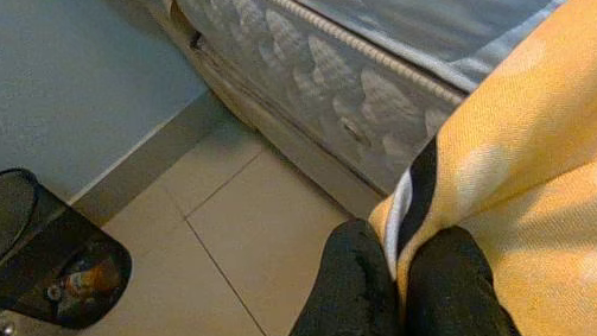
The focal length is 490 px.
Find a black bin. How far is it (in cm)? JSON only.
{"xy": [49, 267], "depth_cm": 97.4}
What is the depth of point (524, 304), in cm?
9.3
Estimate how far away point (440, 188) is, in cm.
7.9
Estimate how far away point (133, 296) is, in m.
1.009
